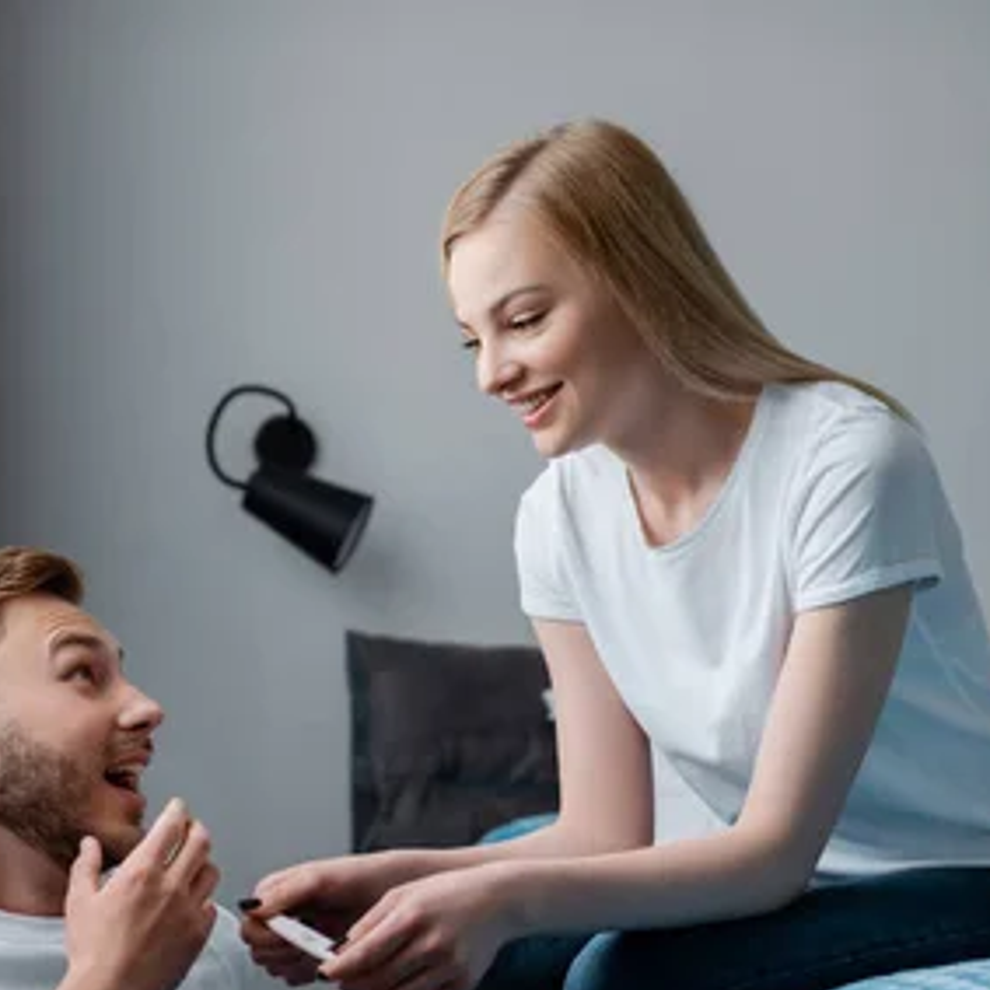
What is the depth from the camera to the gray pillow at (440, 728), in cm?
294.3
